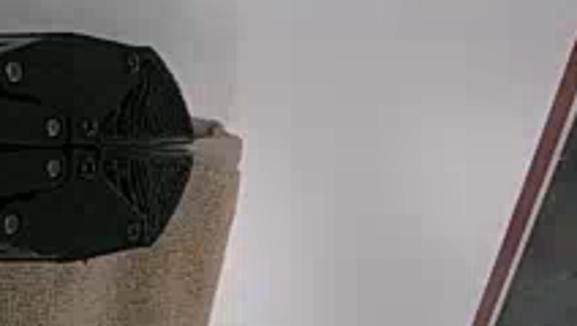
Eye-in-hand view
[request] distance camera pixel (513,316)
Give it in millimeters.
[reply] About 3682 millimeters.
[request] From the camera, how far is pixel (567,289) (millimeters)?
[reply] About 4356 millimeters.
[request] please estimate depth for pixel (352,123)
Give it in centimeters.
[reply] About 34.4 centimeters.
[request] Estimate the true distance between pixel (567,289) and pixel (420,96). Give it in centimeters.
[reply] About 462.1 centimeters.
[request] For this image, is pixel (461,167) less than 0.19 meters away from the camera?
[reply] No.
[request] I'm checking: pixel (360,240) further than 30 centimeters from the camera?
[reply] Yes.
